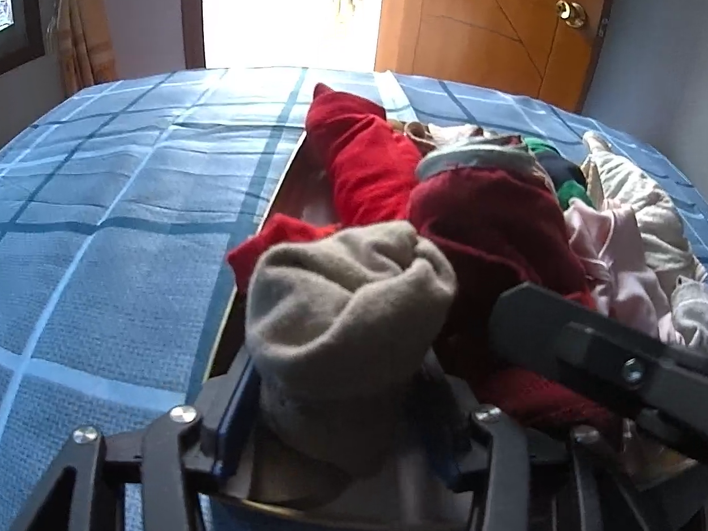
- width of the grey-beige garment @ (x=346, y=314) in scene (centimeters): 4
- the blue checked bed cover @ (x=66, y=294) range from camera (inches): 6
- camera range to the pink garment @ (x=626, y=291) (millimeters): 113
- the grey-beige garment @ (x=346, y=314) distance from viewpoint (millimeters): 69
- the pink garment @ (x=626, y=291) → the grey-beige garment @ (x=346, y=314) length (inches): 5
